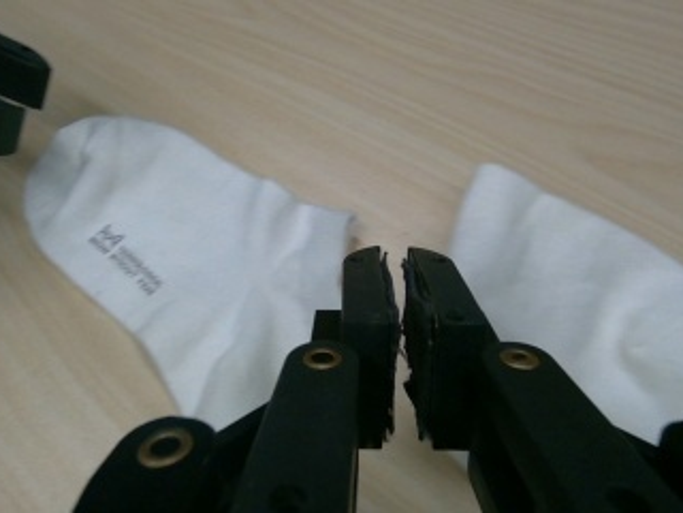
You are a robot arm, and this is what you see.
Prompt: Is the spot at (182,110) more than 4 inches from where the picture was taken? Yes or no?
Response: yes

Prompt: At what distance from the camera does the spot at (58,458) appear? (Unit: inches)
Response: about 6.0 inches

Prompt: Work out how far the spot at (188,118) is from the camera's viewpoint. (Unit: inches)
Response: about 9.2 inches

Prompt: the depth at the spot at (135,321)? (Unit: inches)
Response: about 6.8 inches

